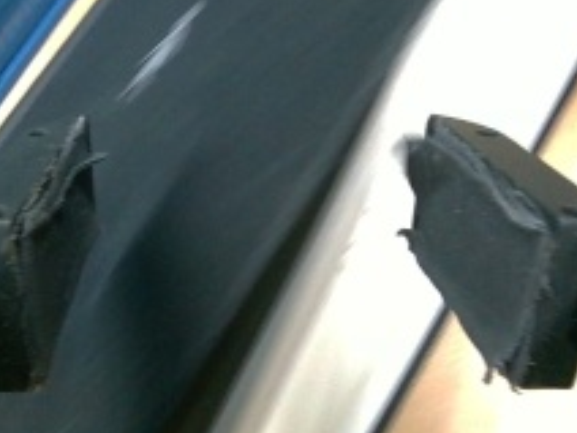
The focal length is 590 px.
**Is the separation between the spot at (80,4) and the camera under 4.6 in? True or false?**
false

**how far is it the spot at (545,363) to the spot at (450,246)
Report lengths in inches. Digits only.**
0.8

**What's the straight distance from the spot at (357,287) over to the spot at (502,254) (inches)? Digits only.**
4.2

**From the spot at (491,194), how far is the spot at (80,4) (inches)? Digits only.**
8.7

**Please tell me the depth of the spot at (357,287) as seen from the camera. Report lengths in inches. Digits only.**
7.5

